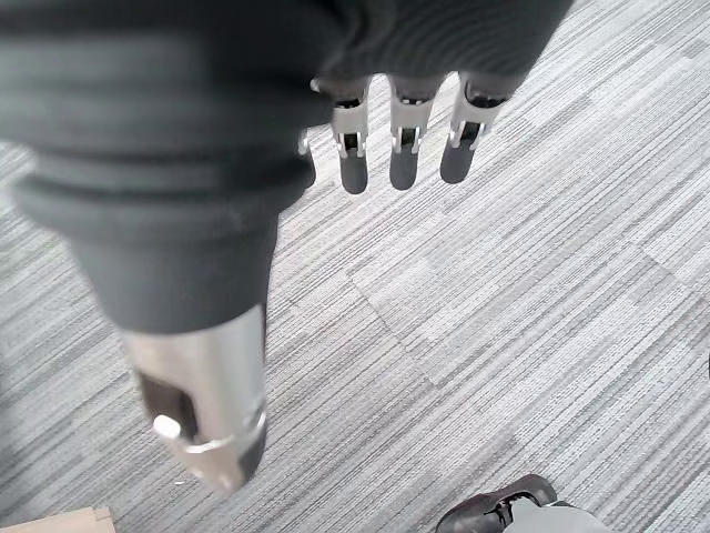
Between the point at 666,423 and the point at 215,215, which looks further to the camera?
the point at 666,423

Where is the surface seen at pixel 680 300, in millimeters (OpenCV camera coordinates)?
(560, 27, 570)

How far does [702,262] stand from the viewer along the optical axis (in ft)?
1.92

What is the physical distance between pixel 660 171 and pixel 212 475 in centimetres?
88.7

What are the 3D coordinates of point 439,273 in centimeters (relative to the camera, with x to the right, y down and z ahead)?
(18.5, -1.8, 63.6)

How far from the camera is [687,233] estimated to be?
1.984 feet

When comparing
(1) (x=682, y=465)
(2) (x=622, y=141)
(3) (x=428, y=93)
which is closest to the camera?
(3) (x=428, y=93)

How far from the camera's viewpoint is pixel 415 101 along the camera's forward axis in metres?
0.14

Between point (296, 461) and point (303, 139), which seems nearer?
point (303, 139)

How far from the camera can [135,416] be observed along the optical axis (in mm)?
596

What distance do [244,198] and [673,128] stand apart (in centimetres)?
95.9

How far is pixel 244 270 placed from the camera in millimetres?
68

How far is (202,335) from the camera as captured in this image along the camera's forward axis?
6.8 centimetres

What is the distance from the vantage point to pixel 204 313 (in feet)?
0.22

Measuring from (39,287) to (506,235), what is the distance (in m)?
0.92

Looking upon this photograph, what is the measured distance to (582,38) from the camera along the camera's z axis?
78.4 cm

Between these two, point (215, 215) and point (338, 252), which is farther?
point (338, 252)

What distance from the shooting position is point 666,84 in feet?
2.34

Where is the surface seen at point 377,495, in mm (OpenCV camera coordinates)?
(59, 314, 522)

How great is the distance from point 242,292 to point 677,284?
77.4 centimetres

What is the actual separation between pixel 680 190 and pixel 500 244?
34.2 centimetres

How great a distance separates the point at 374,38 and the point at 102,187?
0.176 feet

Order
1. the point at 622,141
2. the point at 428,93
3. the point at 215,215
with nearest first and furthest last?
1. the point at 215,215
2. the point at 428,93
3. the point at 622,141
